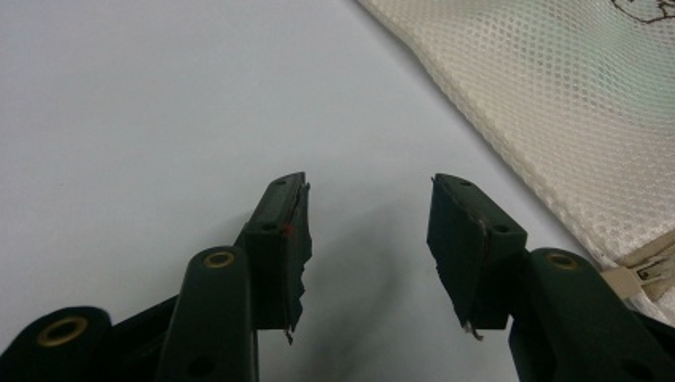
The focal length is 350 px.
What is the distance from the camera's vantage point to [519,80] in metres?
0.170

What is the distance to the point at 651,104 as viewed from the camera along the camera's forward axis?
6.64 inches

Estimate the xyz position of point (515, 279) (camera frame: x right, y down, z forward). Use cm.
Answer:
(3.7, 1.9, 7.3)

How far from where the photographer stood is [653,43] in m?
0.188

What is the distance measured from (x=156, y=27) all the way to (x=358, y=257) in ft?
0.531

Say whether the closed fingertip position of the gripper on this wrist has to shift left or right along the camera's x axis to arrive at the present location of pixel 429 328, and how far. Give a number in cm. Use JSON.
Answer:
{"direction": "right", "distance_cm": 2.0}

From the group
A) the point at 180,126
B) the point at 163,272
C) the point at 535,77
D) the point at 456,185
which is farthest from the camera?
the point at 535,77

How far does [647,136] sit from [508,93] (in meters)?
0.065

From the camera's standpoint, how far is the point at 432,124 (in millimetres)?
156

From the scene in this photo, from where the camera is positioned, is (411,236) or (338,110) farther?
(338,110)

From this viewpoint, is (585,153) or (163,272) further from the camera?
(585,153)

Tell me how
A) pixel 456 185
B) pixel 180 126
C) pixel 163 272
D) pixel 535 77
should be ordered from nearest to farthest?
pixel 456 185 < pixel 163 272 < pixel 180 126 < pixel 535 77

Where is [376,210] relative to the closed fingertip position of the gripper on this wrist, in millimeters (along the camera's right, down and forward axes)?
(5, 0, 19)

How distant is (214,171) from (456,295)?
0.101 meters

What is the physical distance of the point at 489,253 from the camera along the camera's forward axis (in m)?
0.071

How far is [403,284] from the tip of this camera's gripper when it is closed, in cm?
2.9

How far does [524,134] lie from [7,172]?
0.700 ft

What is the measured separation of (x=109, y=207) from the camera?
0.128m

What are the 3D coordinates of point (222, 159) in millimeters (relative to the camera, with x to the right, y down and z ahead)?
(-47, -13, 141)

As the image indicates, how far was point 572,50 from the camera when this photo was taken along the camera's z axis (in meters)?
0.179

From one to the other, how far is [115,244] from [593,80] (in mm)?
226

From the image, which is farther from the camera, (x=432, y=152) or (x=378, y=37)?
(x=378, y=37)

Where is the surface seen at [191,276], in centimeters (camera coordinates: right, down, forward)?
(-2.7, 1.6, 6.5)

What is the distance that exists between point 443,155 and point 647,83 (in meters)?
0.122

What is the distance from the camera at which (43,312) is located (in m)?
0.109

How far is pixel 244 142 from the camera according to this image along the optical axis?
0.146 metres

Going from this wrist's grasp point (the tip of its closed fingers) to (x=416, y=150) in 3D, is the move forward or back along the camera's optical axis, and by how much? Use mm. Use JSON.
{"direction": "forward", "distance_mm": 35}
